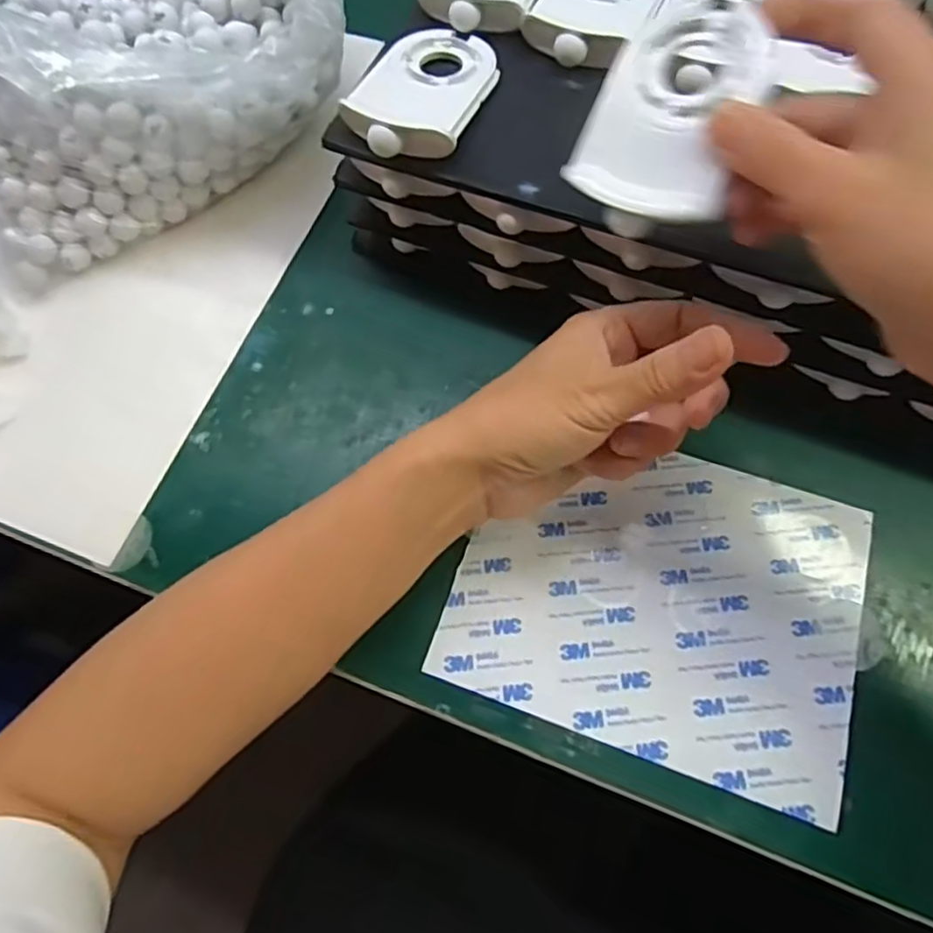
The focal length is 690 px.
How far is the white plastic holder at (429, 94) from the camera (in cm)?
32.9
